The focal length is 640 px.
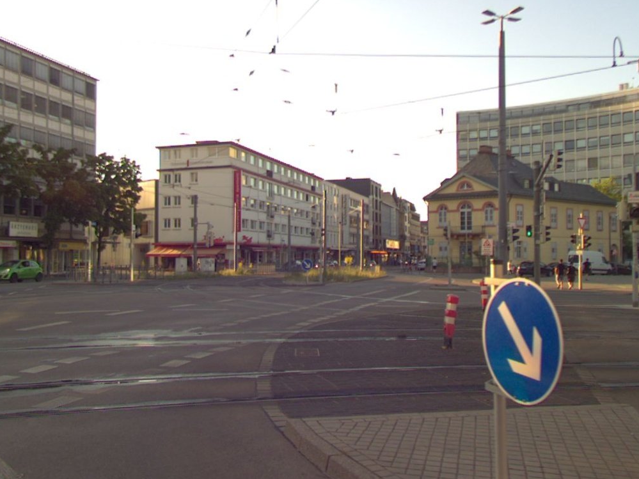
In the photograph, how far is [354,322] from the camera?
1425 centimetres

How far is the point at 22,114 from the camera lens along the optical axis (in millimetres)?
54484

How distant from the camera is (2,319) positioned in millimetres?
14031

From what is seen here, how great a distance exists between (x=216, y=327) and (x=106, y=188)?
4624 cm

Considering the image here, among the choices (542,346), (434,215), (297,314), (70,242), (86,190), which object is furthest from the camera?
(434,215)

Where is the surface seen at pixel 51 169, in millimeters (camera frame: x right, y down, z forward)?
(-22374, -5691, 51591)

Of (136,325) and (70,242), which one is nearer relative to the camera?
(136,325)

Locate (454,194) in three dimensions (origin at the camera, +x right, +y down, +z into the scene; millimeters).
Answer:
(16048, -5325, 78052)

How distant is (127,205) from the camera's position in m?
58.2

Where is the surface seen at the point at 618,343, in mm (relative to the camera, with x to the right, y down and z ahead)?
(4890, 1661, 10988)

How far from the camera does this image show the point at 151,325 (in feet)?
42.7

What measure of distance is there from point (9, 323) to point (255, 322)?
5.27 metres

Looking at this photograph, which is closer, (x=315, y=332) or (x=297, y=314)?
(x=315, y=332)

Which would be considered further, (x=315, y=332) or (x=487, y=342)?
(x=315, y=332)

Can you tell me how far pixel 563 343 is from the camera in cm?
1115

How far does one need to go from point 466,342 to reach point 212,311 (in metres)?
8.34

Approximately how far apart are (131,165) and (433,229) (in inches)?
1488

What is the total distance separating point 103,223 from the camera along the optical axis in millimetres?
57525

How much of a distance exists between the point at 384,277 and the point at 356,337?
4312cm

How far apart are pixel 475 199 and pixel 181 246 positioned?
1409 inches

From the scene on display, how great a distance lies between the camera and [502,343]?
1071 cm

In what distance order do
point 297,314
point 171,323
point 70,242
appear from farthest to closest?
point 70,242
point 297,314
point 171,323

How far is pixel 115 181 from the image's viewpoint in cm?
5916
